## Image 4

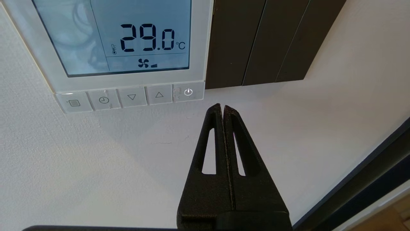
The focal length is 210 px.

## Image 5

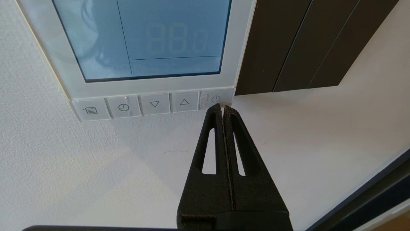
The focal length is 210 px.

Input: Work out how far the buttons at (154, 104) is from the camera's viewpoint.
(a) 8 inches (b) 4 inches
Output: b
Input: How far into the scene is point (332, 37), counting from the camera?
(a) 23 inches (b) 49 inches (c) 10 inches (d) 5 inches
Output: d
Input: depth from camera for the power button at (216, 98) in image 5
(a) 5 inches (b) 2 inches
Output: a
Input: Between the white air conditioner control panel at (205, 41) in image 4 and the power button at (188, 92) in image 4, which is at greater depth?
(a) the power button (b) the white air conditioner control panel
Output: a
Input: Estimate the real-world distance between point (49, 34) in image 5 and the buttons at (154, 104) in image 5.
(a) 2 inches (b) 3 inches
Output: a
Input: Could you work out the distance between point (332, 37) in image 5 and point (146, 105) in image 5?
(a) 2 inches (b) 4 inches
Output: b
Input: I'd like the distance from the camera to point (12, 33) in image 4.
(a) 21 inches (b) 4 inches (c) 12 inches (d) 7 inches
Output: b
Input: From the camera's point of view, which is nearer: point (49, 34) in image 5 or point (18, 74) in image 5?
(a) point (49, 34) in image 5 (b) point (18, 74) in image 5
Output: a
